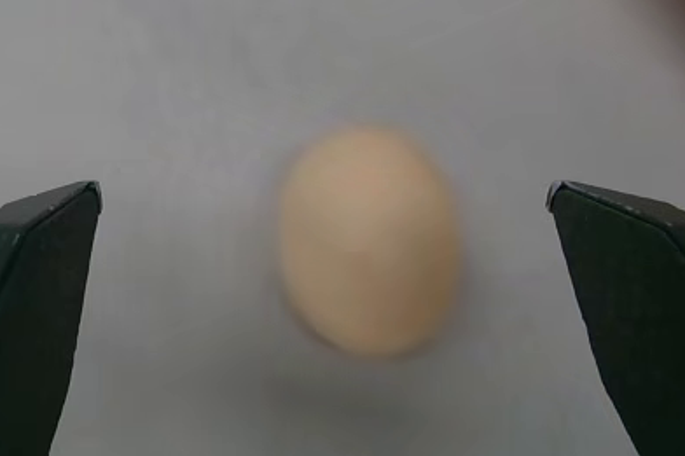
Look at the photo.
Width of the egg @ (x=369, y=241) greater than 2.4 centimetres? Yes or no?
Yes.
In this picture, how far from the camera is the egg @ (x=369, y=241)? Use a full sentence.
From the lens, the egg @ (x=369, y=241) is about 141 millimetres away.
